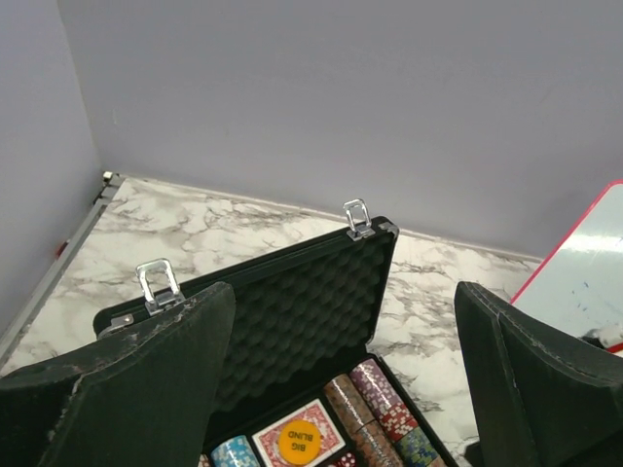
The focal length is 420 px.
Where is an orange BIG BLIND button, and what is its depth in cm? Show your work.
Position in the image: (298, 442)
Opposite edges: (278, 443), (320, 443)
Size in the image = 320 - 278 = 42 px
Real size ≈ 4.8 cm
Distance from the camera = focal length * real size / size in the image = 420 * 4.8 / 42 = 48.0 cm
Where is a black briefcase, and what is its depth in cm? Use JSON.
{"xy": [310, 289], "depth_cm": 45.0}
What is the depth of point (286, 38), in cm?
56.5
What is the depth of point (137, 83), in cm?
61.4
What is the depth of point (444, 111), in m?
0.64
